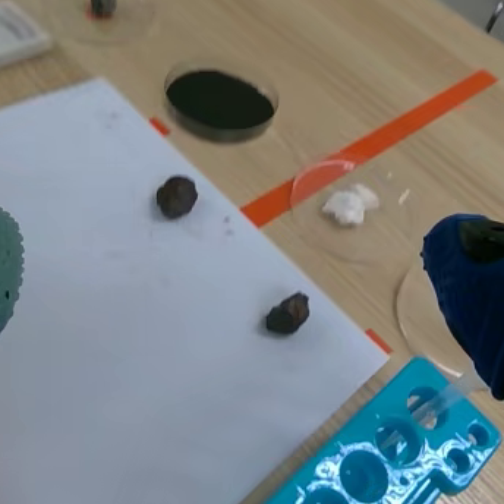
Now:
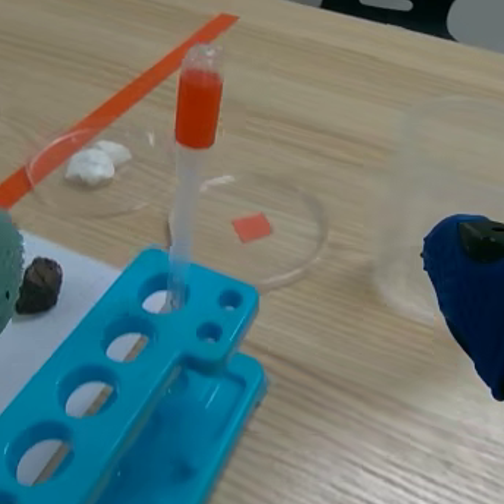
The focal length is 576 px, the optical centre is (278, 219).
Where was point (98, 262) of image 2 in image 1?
[336, 306]
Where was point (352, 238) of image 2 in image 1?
out of view
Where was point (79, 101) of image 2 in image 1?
[342, 128]
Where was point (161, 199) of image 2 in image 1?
[395, 260]
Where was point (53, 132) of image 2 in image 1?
[315, 154]
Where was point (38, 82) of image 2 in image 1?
[310, 95]
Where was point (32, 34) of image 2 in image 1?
[312, 38]
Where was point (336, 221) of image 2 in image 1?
out of view
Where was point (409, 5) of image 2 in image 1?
out of view
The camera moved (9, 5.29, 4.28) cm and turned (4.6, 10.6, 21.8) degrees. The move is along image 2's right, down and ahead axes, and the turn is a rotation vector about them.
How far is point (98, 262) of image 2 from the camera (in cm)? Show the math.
Match in image 1: (336, 306)
Lens distortion: small
Without the rotation = (336, 306) rotated by (-4.6, -10.6, -21.8) degrees = (269, 344)
Shift in x = 269 - 98 = 171 px
Pixels from centre = 269 - 278 = -9 px
Depth = (focal length · move right - pixels from centre · move ahead) / shift = (576 · 9 - (-9) · 4.28) / 171 = (5184 - (-38.52)) / 171 = 5222.52 / 171 = 30.5 cm
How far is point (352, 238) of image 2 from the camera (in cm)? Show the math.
Match in image 1: out of view, so can't triangulate
Depth ≈ 34.3 cm
